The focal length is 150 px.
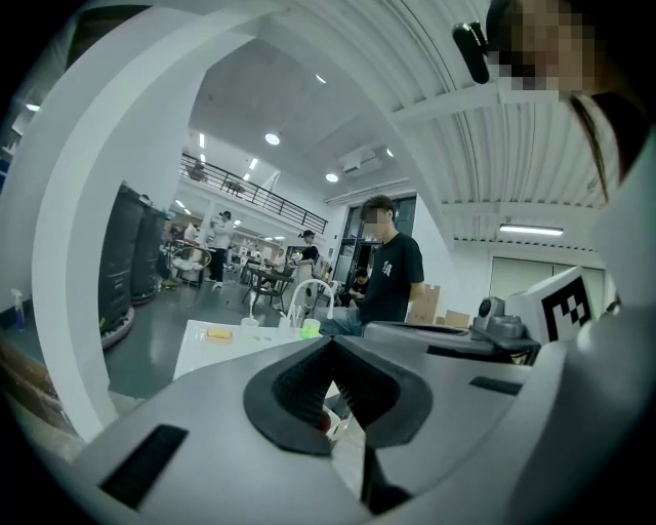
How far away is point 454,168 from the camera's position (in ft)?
5.132

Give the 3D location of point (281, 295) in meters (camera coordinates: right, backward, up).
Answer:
(-0.810, -2.474, -0.587)

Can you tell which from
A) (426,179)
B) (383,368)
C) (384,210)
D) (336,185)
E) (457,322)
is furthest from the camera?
(336,185)

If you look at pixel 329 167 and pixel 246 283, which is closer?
pixel 246 283

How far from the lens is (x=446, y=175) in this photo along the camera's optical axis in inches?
69.43

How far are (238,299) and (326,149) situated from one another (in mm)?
5653

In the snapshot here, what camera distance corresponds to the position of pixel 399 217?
5415mm

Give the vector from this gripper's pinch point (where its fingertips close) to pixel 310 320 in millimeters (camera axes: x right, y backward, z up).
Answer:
(-124, -746, -292)

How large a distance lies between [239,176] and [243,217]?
166.9 centimetres

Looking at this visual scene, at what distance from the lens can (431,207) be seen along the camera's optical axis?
230.2cm

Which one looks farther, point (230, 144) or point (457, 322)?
point (230, 144)

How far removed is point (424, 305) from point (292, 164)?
279.70 inches

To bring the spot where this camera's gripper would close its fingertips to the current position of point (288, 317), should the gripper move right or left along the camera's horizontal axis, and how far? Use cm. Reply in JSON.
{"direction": "left", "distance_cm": 22.5}

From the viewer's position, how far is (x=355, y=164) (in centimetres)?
490.7

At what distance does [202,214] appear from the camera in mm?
4604

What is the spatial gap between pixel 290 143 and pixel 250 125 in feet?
5.256

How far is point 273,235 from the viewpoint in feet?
21.071

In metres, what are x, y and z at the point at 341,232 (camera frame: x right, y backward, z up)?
(0.533, -7.112, 1.309)

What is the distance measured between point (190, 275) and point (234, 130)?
5.398 metres

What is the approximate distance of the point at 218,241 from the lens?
303.6 centimetres

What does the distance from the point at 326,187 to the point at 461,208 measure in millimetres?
6240

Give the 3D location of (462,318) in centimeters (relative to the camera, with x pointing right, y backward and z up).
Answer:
(336.0, -310.8, -147.5)

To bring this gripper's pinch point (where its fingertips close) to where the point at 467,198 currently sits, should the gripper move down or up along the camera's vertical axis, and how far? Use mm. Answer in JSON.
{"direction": "up", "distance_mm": 1089}

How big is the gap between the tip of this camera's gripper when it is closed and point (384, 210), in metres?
1.071

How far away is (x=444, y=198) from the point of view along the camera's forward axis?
2265 millimetres

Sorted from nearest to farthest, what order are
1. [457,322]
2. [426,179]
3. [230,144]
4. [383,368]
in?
1. [383,368]
2. [426,179]
3. [457,322]
4. [230,144]

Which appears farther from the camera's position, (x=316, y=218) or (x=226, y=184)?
(x=316, y=218)
